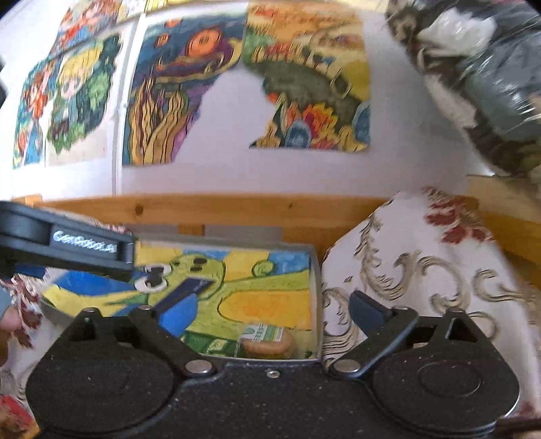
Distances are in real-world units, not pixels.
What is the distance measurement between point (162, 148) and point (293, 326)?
0.434 metres

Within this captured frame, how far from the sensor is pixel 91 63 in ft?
1.393

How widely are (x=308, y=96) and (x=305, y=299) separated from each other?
1.257ft

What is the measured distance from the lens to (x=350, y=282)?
0.943 ft

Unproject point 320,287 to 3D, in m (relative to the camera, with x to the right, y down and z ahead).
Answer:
(0.057, 0.068, 0.302)

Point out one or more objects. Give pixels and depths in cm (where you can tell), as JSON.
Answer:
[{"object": "blue pack", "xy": [189, 287]}, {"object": "wrapped round cake", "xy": [266, 342], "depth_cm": 21.0}]

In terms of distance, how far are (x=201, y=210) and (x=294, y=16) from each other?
477 mm

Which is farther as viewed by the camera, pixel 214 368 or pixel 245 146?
pixel 245 146

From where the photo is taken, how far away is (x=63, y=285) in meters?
0.262

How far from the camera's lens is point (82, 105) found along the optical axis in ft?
1.473

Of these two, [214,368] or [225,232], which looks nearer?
[214,368]

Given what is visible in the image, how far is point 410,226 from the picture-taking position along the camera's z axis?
27.8 cm

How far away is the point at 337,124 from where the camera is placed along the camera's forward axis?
462 mm

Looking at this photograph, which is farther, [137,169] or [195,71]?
[137,169]

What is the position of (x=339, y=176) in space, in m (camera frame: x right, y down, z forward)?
(0.129, -0.110, 0.482)

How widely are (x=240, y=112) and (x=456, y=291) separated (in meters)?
0.467

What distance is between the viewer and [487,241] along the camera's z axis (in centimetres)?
19.6

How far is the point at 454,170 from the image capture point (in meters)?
0.461
